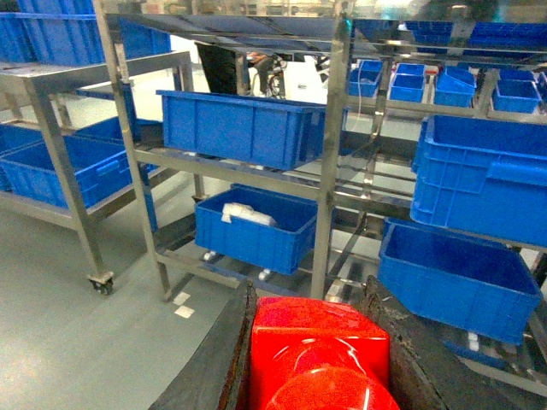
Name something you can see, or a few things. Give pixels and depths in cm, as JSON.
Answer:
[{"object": "white bag", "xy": [249, 214], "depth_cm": 120.7}, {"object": "dark blue crate", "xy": [244, 127], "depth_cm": 95.9}, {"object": "red block", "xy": [318, 346], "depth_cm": 7.4}, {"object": "shelf", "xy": [332, 145], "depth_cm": 80.2}]

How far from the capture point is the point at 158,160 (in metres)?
1.06

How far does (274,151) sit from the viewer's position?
94.9cm

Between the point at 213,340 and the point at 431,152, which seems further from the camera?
the point at 431,152

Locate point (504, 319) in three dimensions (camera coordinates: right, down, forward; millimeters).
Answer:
(636, 300, 957)

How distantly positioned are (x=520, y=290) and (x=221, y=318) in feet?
3.94

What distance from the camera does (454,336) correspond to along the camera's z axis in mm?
1066

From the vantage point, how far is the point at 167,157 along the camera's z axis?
1041mm

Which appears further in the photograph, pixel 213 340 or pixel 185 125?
pixel 185 125

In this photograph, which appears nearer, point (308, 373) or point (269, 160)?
point (308, 373)

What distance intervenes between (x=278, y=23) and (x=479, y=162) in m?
0.55

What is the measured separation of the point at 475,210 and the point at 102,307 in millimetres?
1407

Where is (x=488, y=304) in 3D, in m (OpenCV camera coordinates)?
(0.590, 0.257, 0.957)

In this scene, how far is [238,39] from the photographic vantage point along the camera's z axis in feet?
3.77

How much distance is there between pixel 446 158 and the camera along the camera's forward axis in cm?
61.2

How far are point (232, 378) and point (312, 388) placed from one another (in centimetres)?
1.6

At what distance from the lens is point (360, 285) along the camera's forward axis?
4.254 ft

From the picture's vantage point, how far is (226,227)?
1243 mm
